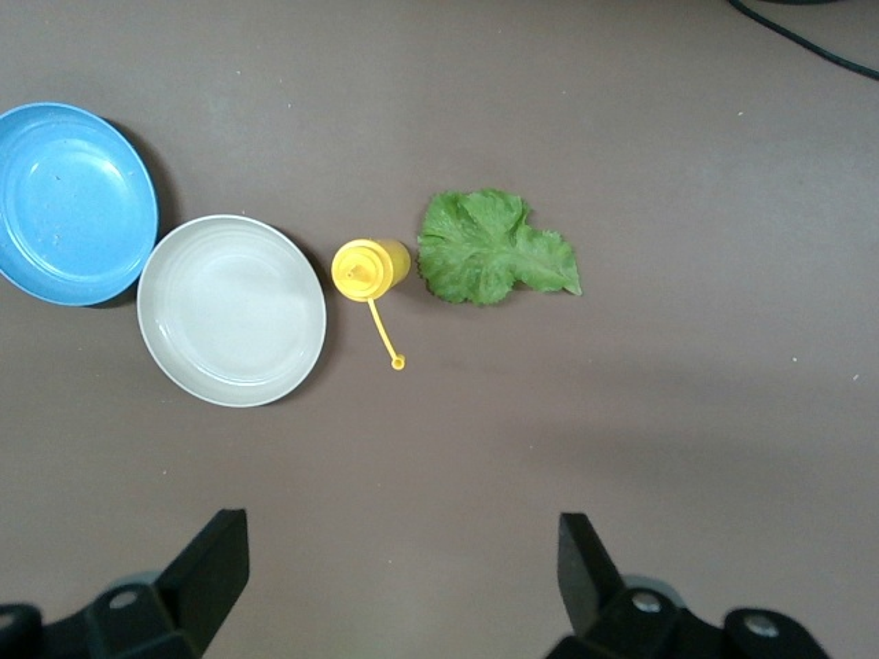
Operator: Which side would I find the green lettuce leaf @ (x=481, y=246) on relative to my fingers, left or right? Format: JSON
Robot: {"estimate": "right"}
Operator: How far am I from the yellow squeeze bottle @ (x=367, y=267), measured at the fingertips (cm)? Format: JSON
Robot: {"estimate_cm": 25.4}
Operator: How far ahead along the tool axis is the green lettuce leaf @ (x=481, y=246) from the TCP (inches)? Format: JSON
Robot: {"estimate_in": 14.5}
